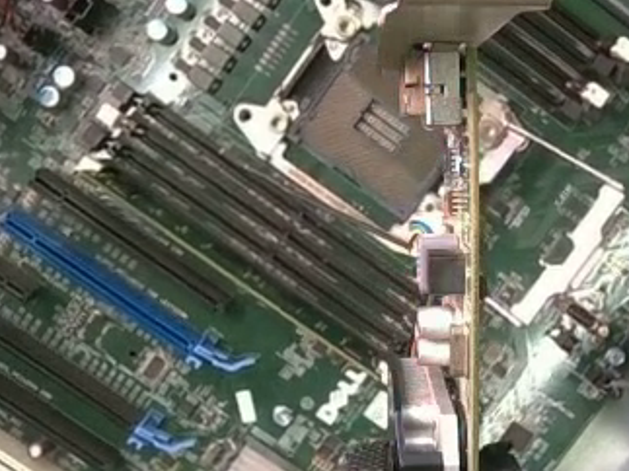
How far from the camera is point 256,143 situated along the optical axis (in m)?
0.312

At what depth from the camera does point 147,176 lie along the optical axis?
12.43 inches

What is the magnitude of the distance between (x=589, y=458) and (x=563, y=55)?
6.98 inches

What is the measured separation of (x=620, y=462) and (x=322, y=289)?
0.157 meters

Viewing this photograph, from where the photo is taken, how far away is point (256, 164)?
1.029ft

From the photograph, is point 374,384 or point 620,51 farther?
point 374,384

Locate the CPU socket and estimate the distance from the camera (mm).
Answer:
[357,117], 308 mm

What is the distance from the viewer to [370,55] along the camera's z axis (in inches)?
12.05

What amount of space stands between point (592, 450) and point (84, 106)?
0.262 metres

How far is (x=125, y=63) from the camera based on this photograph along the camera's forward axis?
31.5 cm

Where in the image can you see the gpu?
(468,255)

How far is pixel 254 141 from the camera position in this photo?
0.313 meters

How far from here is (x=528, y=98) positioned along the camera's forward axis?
11.95 inches

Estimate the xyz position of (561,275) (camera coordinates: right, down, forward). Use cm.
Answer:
(8.7, 1.4, 26.0)

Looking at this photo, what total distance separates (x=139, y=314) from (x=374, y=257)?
0.097 meters

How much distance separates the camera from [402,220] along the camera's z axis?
309 millimetres

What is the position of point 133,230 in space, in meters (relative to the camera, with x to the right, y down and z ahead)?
(-0.071, -0.002, 0.316)

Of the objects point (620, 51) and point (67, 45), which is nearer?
point (620, 51)

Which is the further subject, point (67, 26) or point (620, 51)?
point (67, 26)
